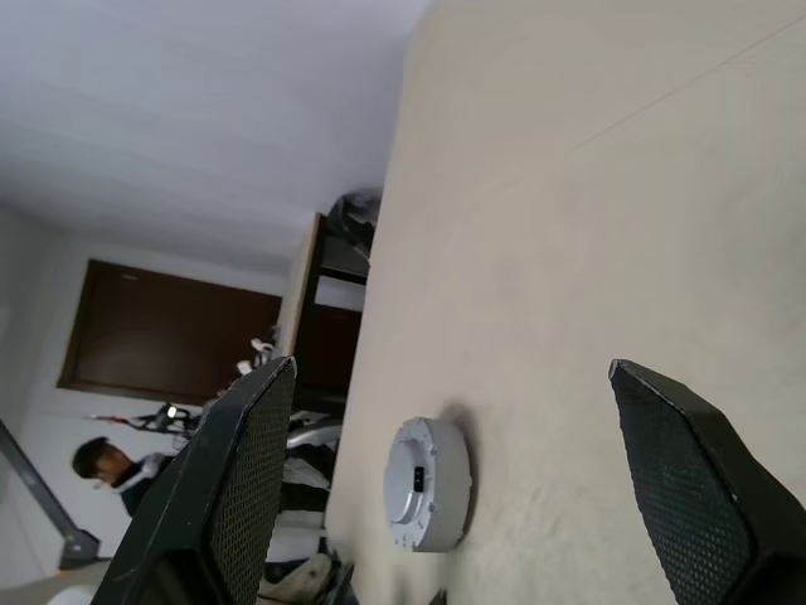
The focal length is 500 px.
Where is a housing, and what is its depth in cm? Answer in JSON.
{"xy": [428, 484], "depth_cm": 33.0}
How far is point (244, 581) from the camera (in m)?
0.07
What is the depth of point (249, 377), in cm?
9.1
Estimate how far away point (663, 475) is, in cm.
8.2
